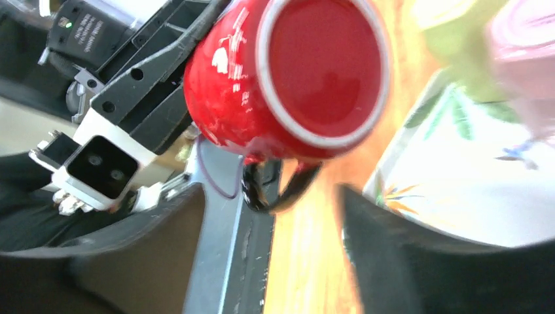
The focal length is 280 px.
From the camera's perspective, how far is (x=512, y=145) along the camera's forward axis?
0.242 meters

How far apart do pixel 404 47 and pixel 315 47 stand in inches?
13.51

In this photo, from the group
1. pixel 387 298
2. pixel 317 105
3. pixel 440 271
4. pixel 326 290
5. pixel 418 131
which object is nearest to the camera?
pixel 440 271

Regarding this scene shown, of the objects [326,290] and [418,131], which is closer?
[418,131]

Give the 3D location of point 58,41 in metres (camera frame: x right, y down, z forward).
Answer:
(-0.178, -0.094, 0.229)

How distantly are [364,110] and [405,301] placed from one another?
7.3 cm

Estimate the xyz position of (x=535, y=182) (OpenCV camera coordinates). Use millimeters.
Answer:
(207, 21, 221)

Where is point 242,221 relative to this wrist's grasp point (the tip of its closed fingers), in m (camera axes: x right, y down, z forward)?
(-0.059, 0.116, 0.421)

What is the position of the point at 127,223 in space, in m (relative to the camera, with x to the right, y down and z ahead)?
(-0.049, 0.023, 0.092)

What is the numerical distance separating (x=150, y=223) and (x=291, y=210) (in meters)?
0.386

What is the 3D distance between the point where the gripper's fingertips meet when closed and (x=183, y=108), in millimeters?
86

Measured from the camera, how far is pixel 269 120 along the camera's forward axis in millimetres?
111

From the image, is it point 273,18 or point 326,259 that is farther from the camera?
point 326,259

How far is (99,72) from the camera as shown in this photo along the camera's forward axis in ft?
0.645

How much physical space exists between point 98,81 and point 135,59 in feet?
0.100

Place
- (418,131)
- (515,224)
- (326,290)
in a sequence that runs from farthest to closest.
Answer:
(326,290), (418,131), (515,224)

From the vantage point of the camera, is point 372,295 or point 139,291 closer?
point 139,291

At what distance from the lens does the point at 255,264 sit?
48.5 centimetres

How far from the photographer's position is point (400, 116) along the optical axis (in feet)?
1.172

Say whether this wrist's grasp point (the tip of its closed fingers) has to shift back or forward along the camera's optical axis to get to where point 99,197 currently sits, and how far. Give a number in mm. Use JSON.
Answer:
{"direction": "forward", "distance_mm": 50}

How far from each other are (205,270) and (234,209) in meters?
0.156

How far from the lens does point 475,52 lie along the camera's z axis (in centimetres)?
22.1

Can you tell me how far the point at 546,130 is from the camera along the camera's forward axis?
0.201m

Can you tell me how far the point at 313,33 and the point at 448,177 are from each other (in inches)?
9.39

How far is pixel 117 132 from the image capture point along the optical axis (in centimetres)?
20.9

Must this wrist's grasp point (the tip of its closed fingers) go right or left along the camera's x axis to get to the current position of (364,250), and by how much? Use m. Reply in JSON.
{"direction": "right", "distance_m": 0.042}

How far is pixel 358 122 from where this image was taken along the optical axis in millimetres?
118
